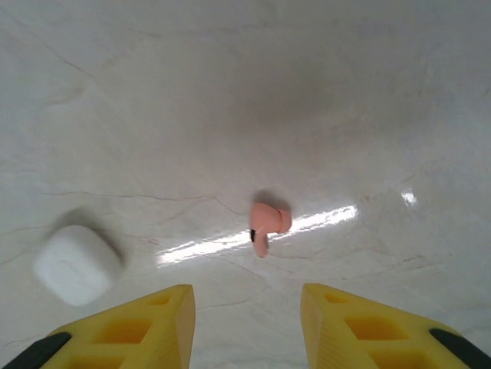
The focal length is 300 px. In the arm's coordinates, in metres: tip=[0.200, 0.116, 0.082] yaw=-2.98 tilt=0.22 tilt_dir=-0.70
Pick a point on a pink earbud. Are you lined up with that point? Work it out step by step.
Pink earbud: at (268, 219)
Going straight down, the gripper lands at: (264, 218)
Offset right in the picture ≈ 0.003 m
Offset up in the picture ≈ 0.000 m
Picture right, in the arm's axes = (cos(yaw), sin(yaw)) = (cos(-2.98), sin(-2.98)) = (-0.987, -0.161)
Picture up, in the arm's axes = (-sin(yaw), cos(yaw)) = (0.161, -0.987)
Move = offset right × picture right + offset up × picture up = 0.003 × (-0.987, -0.161) + 0.000 × (0.161, -0.987) = (-0.003, 0.000) m
Goal = tip + move = (0.200, 0.116) + (-0.003, 0.000) = (0.197, 0.116) m
Length of the move = √((-0.003)² + 0.000²) = 0.003 m
Lined up (within 0.02 m)? 0.003 < 0.02, so yes
